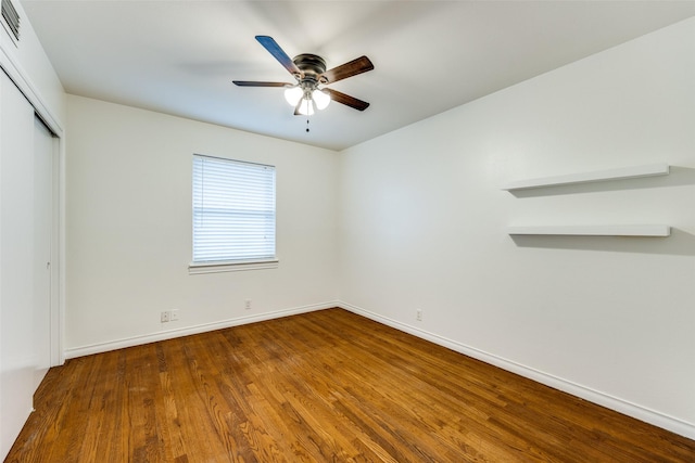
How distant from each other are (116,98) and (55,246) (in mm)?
1496

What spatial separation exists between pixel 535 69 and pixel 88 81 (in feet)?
12.3

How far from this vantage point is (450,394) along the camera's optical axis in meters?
2.22

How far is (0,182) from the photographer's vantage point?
4.76 ft

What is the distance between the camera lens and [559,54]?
2.11m

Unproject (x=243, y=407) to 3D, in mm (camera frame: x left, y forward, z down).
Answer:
(731, 2051, 1239)

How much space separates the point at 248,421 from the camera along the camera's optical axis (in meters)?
1.90

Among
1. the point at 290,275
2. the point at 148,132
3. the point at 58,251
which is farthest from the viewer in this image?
the point at 290,275

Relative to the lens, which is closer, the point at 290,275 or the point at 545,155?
the point at 545,155

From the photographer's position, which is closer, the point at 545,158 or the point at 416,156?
the point at 545,158

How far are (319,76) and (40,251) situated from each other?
2.57 m

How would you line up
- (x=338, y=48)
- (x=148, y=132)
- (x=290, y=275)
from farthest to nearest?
(x=290, y=275), (x=148, y=132), (x=338, y=48)

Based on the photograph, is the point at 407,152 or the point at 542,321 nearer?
the point at 542,321

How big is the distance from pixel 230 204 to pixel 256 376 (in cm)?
216

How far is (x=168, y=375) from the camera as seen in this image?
246cm

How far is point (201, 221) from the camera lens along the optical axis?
138 inches

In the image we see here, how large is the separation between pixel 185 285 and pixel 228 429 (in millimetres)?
2023

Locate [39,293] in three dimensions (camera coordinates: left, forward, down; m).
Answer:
(2.39, 2.26, 0.48)

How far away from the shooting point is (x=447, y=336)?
309 cm

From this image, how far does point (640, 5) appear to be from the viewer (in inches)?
65.0

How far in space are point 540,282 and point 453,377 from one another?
1078mm

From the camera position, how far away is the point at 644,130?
6.31 ft

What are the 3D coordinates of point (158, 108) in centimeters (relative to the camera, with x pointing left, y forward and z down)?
(201, 309, -130)
